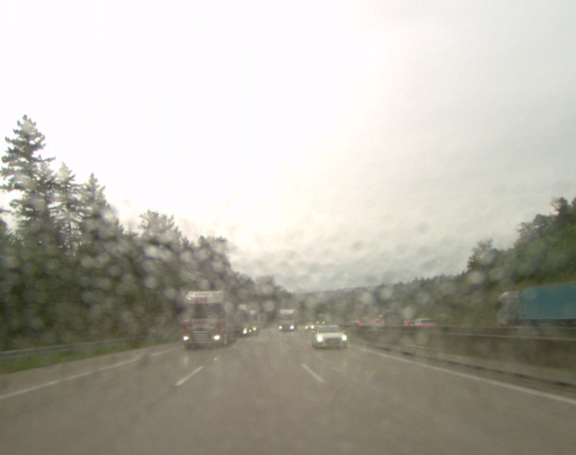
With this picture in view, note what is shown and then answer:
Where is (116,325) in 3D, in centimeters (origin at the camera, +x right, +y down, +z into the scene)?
(-1627, 918, 4491)

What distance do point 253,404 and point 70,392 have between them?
5.45 meters

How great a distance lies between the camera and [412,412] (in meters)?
8.94

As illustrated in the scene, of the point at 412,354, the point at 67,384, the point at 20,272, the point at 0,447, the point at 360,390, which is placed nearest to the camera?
the point at 0,447

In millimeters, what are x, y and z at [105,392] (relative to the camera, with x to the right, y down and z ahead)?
(-4692, 4174, 11861)

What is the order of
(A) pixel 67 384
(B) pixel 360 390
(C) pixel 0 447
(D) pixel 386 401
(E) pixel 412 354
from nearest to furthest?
(C) pixel 0 447, (D) pixel 386 401, (B) pixel 360 390, (A) pixel 67 384, (E) pixel 412 354

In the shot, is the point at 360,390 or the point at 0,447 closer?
the point at 0,447

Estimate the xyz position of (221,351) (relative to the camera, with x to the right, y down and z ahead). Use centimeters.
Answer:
(-404, 734, 2857)

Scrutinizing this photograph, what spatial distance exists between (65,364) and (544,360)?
1866 cm

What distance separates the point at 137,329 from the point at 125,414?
43093 mm

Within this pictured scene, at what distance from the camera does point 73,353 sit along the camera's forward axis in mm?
24239

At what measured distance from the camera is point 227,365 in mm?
18878

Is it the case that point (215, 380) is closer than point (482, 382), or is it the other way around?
point (482, 382)

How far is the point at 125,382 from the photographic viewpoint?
13889mm

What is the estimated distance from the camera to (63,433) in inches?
283

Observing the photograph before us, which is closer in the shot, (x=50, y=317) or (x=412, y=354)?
(x=412, y=354)

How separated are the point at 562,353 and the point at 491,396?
227 centimetres

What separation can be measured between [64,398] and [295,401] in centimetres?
557

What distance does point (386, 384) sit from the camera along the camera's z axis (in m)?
12.9

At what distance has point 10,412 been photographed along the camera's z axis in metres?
9.17

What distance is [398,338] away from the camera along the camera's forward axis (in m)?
25.1

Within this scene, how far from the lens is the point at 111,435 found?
7.10 metres

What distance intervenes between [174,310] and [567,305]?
50549 mm
